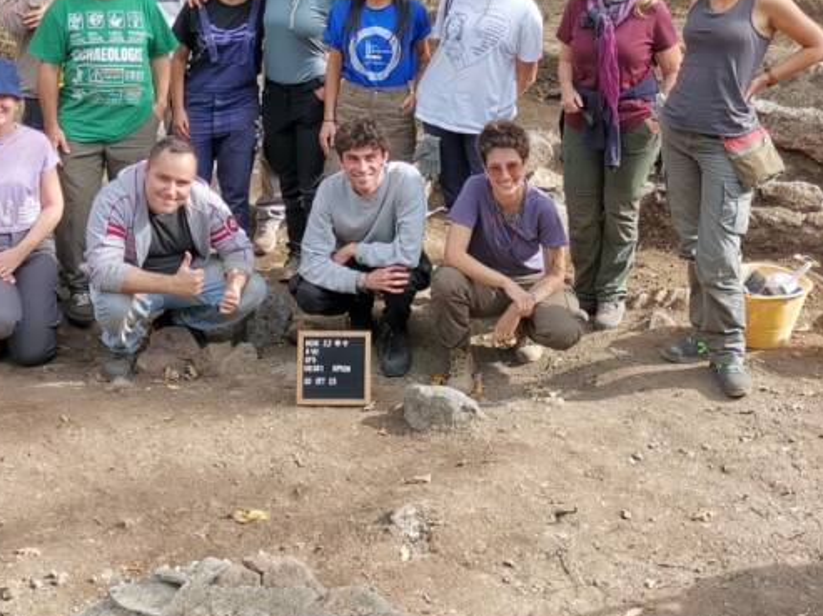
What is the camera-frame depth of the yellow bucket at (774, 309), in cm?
539.5
